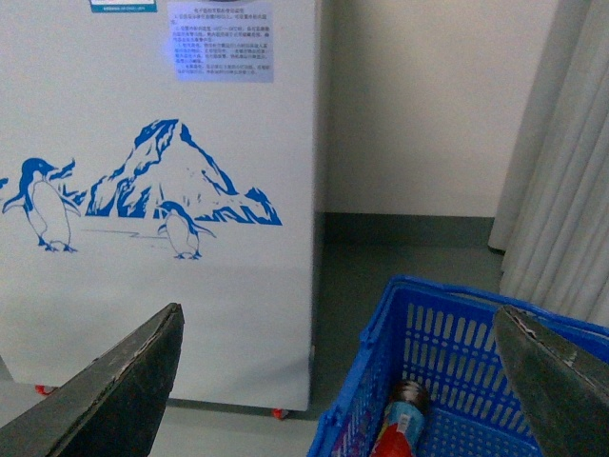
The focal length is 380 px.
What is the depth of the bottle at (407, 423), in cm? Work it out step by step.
Actual size ~ 5.8 cm
Endpoints: (386, 416), (422, 429)
Size in the image = sqrt((422 - 386)**2 + (429 - 416)**2) = 38 px
Depth = focal length * actual size / size in the image = 380 * 5.8 / 38 = 58.0 cm
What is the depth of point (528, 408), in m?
0.088
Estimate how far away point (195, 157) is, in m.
0.422
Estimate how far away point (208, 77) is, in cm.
38.3
